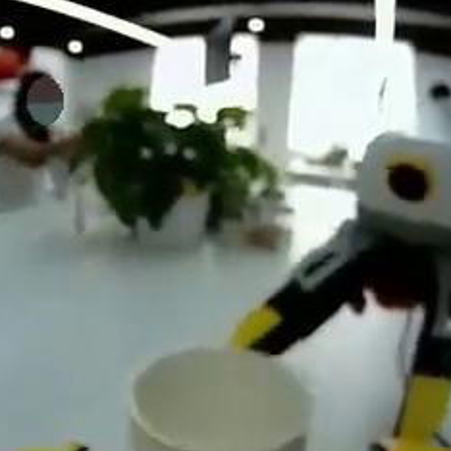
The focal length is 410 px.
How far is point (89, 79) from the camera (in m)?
5.726
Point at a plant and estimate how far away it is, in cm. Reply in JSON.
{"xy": [149, 157], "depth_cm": 65.9}
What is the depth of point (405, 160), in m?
0.195
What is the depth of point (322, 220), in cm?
111.6
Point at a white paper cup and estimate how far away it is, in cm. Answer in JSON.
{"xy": [218, 415], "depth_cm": 18.2}
